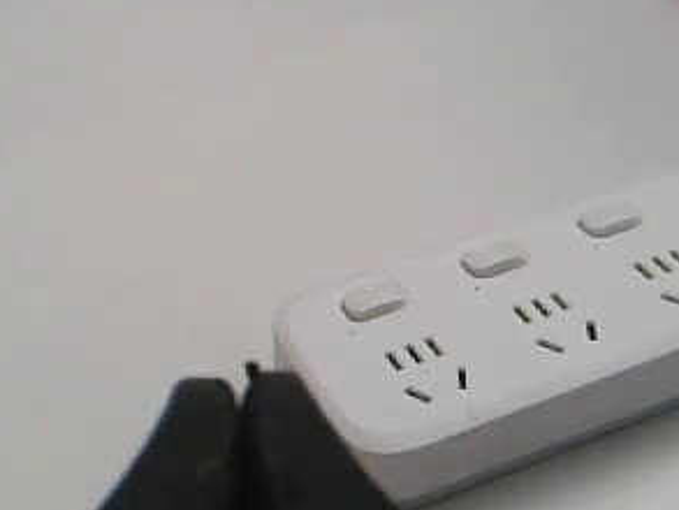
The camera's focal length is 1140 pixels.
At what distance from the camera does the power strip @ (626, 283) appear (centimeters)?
34.4
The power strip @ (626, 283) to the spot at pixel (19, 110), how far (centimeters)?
27.5
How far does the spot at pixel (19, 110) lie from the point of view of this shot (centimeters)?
48.8
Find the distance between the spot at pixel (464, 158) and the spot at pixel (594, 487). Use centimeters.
15.9
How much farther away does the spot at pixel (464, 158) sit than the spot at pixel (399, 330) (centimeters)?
11.8
